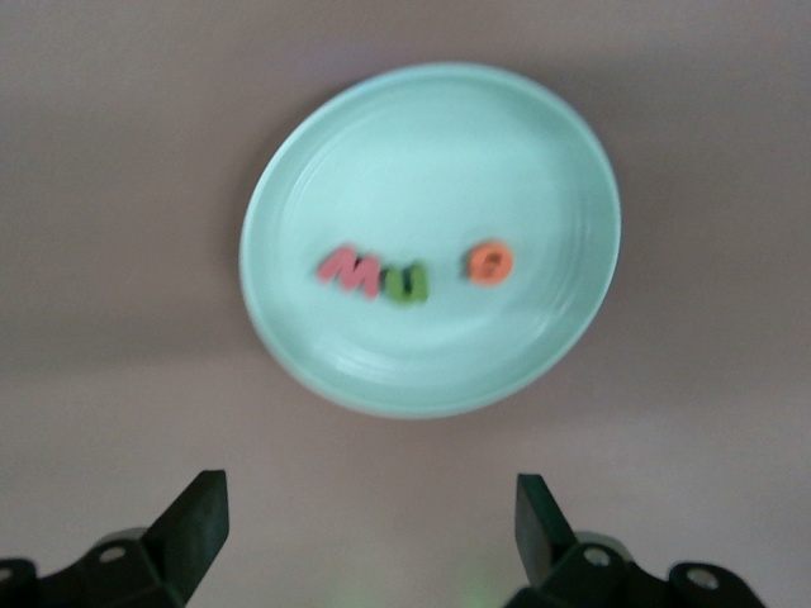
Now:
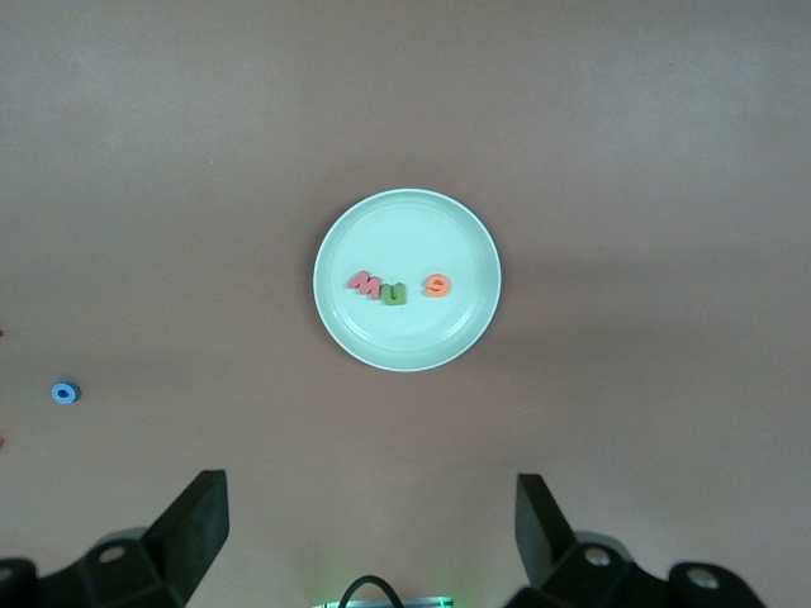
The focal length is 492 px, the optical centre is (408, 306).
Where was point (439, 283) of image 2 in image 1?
[494, 257]
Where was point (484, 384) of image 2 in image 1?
[560, 406]
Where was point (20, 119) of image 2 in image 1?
out of view
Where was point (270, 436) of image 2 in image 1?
hidden
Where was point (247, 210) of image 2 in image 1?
[73, 132]
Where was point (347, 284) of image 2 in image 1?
[316, 272]
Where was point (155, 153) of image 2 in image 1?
out of view
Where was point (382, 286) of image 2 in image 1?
[383, 272]
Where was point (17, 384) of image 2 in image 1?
out of view
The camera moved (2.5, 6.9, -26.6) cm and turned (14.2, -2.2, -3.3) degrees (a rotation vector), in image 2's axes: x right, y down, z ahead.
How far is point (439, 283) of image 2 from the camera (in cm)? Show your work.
Match in image 1: (494, 257)
Lens distortion: small
Without the rotation = (494, 257) rotated by (-14.2, 2.2, 3.3) degrees = (514, 385)
Shift in y = 385 - 283 = 102 px
Pixels from centre = 385 - 306 = 79 px
Depth = (focal length · move down - pixels from centre · move ahead) / shift = (492 · 6.9 - 79 · (-26.6)) / 102 = (3394.8 - (-2101.4)) / 102 = 5496.2 / 102 = 53.9 cm
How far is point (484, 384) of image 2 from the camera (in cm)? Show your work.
Match in image 1: (560, 406)
Lens distortion: small
Without the rotation = (560, 406) rotated by (-14.2, 2.2, 3.3) degrees = (585, 556)
Shift in y = 556 - 384 = 172 px
Pixels from centre = 556 - 306 = 250 px
Depth = (focal length · move down - pixels from centre · move ahead) / shift = (492 · 6.9 - 250 · (-26.6)) / 172 = (3394.8 - (-6650)) / 172 = 10044.8 / 172 = 58.4 cm
